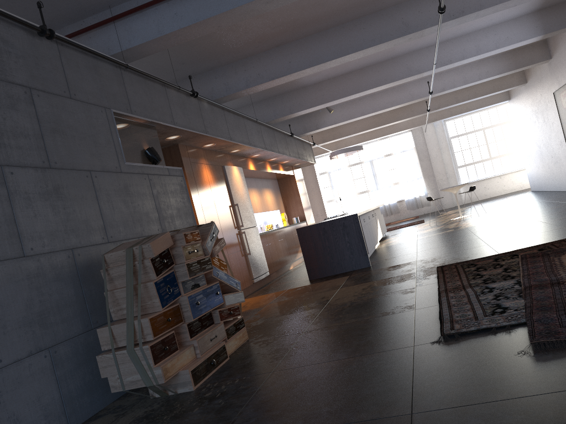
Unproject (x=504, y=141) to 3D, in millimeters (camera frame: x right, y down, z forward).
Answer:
(8594, -3494, 20927)

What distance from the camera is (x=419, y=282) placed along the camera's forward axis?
5.91 metres

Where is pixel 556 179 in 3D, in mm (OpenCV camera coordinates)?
(7588, -1308, 14681)

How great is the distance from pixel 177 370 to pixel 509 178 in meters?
19.9

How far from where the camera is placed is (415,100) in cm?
1325

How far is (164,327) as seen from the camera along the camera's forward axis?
390 centimetres

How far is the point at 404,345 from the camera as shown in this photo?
3.59 meters

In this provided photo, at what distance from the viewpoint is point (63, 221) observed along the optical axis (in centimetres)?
408

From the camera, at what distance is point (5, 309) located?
10.9 ft

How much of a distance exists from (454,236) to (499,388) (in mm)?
7664

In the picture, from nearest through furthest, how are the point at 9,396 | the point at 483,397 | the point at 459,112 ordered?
the point at 483,397
the point at 9,396
the point at 459,112

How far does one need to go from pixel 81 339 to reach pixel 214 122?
4743 mm

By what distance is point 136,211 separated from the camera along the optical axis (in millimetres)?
5143

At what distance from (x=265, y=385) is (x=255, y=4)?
3952mm

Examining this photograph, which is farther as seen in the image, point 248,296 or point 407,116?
point 407,116

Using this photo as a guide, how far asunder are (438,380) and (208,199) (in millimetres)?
6007

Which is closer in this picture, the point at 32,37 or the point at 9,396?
the point at 9,396

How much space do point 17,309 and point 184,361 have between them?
4.18 ft

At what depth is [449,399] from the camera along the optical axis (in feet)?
8.23

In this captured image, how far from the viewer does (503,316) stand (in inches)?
141

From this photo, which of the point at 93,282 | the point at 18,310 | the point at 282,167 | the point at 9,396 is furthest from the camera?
the point at 282,167

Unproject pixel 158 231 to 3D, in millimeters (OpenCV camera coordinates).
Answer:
(-1621, 100, 5475)

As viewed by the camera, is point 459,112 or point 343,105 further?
point 459,112
